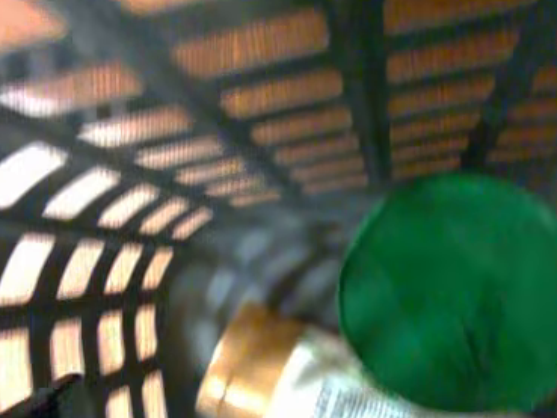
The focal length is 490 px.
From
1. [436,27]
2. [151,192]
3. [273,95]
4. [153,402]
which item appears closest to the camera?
[436,27]

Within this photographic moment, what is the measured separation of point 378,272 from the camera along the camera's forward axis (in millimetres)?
131

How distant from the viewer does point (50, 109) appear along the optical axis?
0.101m

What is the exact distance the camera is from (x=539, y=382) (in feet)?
0.396

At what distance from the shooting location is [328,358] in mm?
178

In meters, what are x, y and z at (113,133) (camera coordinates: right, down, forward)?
(-0.038, -0.017, 0.117)

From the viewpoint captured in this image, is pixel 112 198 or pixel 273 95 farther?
pixel 112 198

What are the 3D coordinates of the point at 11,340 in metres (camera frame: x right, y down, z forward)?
(-0.078, 0.039, 0.148)

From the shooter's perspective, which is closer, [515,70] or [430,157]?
[515,70]

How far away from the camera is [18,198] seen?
0.130m

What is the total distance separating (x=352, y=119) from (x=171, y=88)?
5.0cm

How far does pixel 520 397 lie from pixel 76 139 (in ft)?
0.419

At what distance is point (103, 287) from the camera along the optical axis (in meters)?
0.182

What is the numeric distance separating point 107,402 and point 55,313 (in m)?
0.044

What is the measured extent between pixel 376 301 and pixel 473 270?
0.088 ft

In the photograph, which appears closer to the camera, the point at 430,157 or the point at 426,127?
the point at 426,127

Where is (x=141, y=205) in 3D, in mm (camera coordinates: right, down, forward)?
(-46, -1, 171)

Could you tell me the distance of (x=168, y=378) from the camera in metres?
0.218

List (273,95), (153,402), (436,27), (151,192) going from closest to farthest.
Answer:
(436,27), (273,95), (151,192), (153,402)

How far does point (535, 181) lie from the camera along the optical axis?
7.98 inches

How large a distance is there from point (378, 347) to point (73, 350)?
0.106m

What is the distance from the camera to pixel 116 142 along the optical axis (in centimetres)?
12.3

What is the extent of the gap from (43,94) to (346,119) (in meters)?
0.070
